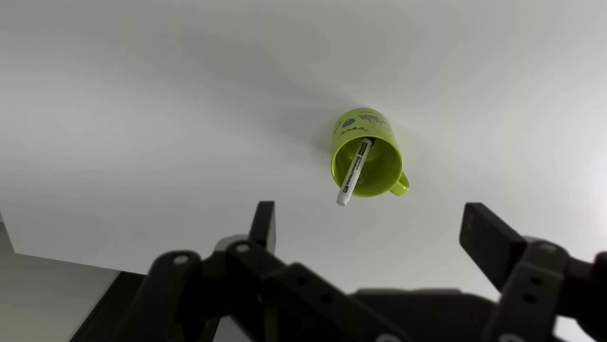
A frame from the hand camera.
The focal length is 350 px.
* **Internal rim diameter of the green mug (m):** 0.08 metres
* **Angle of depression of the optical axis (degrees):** 61°
